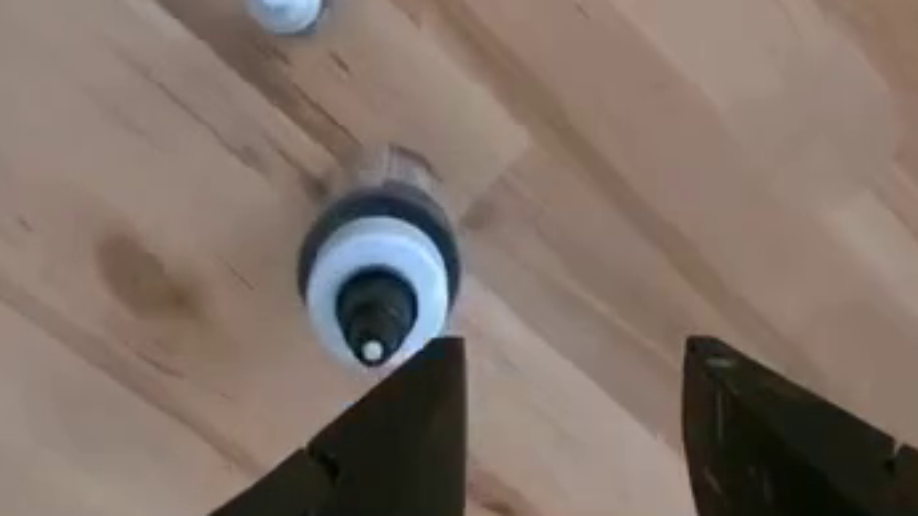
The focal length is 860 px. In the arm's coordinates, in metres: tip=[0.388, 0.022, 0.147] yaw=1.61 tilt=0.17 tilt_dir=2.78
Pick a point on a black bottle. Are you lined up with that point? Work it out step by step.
Black bottle: pixel (376, 283)
Where the gripper would land: (504, 179)
Gap right in the image ≈ -0.031 m
Gap up in the image ≈ -0.004 m
Image right, in the arm's axes = (cos(yaw), sin(yaw)) = (cos(1.61), sin(1.61)) = (-0.039, 0.999)
Image up, in the arm's axes = (-sin(yaw), cos(yaw)) = (-0.999, -0.039)
Move = gap right × image right + gap up × image up = -0.031 × (-0.039, 0.999) + (-0.004) × (-0.999, -0.039) = (0.005, -0.031) m
Goal = tip + move = (0.388, 0.022) + (0.005, -0.031) = (0.393, -0.009) m
Length of the move = √(0.005² + (-0.031)²) = 0.031 m
Lined up (within 0.02 m)? 0.031 ≥ 0.02, so no
